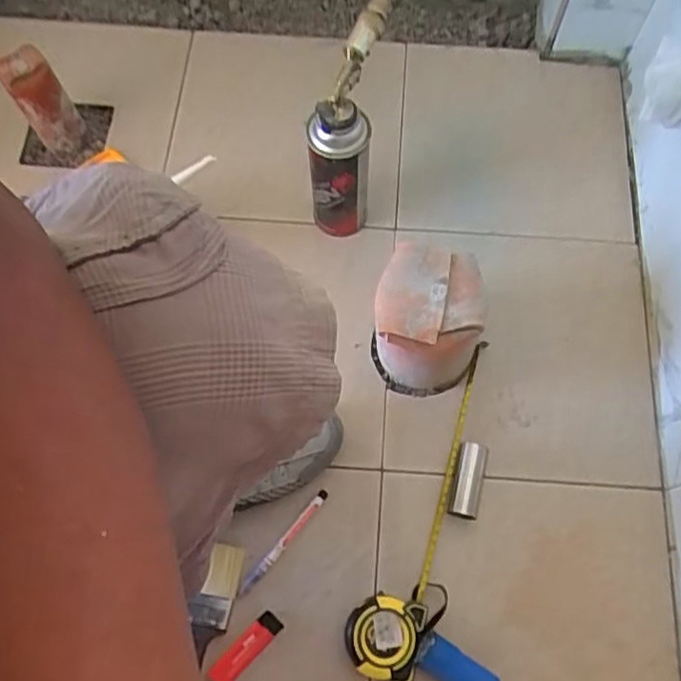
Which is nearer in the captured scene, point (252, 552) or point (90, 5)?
point (252, 552)

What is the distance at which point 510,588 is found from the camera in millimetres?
658

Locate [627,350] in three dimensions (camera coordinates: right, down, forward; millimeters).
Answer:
(322, 11, 734)

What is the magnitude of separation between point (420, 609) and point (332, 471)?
0.166 meters

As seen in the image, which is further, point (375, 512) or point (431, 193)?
point (431, 193)

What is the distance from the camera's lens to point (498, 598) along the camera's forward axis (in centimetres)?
65.6

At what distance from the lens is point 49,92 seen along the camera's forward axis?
82.0 centimetres

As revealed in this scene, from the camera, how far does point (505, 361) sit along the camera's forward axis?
0.749 meters

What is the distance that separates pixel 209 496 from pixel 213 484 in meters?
0.011

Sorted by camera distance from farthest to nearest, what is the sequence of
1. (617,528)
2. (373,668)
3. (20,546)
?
(617,528)
(373,668)
(20,546)

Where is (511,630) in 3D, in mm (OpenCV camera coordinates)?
(170, 289, 647)

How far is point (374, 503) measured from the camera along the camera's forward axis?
2.269 feet

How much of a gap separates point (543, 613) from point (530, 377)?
248 millimetres

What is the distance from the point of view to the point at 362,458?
0.713 metres

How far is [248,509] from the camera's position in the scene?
69.2 cm

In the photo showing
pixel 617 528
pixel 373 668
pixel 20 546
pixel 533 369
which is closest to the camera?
pixel 20 546

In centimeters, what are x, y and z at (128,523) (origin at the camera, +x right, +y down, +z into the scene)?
(-6.4, 5.5, 19.9)

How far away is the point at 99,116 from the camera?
0.938 metres

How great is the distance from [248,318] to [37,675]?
0.467 ft

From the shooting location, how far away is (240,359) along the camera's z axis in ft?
0.870

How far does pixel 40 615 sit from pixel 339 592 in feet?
1.705

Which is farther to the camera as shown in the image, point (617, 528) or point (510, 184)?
point (510, 184)

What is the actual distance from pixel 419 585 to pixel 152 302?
495 millimetres
